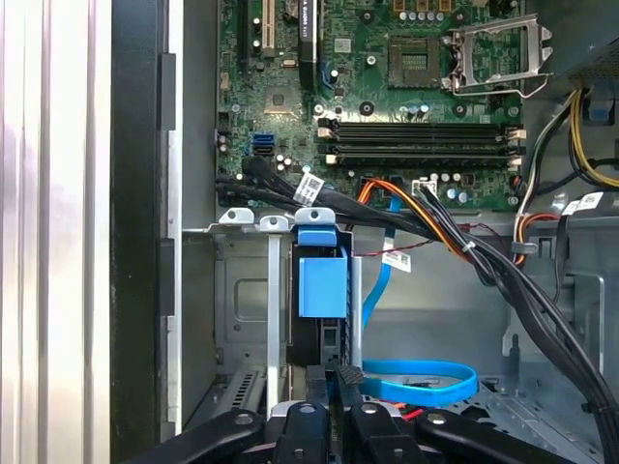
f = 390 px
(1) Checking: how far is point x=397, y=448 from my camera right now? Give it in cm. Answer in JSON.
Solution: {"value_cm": 9.0}
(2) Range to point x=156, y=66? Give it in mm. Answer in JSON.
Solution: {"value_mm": 151}
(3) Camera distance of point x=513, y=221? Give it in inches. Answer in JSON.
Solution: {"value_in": 12.4}
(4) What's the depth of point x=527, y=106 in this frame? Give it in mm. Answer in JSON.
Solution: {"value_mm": 318}
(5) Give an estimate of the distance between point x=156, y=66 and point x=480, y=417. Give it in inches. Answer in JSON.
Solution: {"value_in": 11.6}
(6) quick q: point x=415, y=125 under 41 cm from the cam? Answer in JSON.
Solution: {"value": true}
